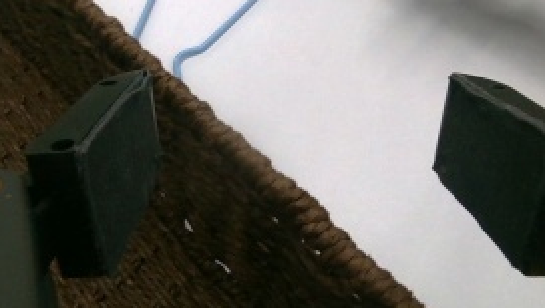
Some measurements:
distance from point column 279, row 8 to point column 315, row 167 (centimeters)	15.2
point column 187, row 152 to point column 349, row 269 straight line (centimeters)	7.4
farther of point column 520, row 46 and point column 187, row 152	point column 520, row 46
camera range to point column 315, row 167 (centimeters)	27.3
